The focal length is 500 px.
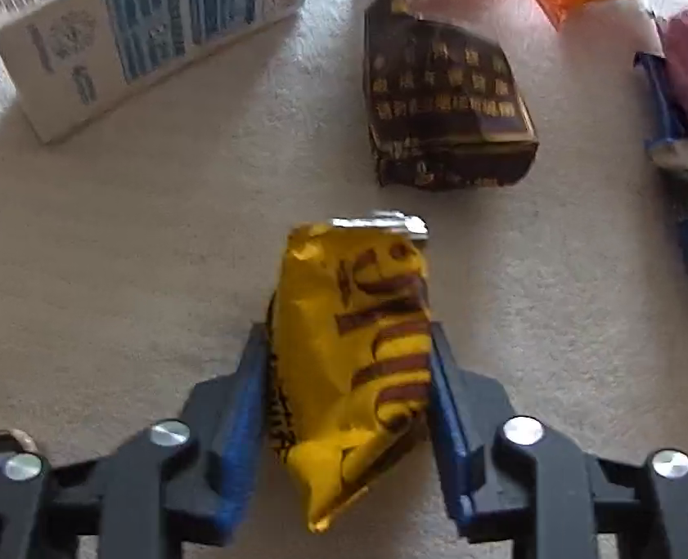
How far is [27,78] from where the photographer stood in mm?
108

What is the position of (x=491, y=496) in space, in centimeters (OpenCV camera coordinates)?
(2.3, 3.5, 7.2)

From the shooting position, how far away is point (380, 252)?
0.333 ft

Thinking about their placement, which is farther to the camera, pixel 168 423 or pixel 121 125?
pixel 121 125

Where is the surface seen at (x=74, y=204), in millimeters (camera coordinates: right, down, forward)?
(-81, -20, 135)

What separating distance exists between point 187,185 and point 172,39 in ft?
0.15

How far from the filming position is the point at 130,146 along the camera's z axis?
5.65 inches

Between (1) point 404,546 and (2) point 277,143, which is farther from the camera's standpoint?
(2) point 277,143

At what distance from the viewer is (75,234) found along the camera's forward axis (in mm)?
132

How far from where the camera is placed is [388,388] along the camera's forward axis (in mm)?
96

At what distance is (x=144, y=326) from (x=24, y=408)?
4.3cm

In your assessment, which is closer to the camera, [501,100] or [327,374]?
[327,374]

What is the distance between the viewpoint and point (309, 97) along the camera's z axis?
16.0 centimetres

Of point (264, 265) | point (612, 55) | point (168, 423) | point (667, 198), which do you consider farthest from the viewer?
point (612, 55)

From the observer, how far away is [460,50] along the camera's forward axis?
127mm

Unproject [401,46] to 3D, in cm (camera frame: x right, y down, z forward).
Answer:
(1.6, -6.4, 12.9)

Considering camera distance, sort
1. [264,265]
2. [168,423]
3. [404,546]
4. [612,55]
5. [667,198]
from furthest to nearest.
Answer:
1. [612,55]
2. [667,198]
3. [264,265]
4. [404,546]
5. [168,423]

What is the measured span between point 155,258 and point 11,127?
0.246ft

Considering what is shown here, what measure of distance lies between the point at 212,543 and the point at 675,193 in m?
0.19

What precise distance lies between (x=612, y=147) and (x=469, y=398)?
137 mm

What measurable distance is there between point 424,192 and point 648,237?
8.8 cm

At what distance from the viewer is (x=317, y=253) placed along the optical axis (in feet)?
0.33

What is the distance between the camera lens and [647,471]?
6.7cm
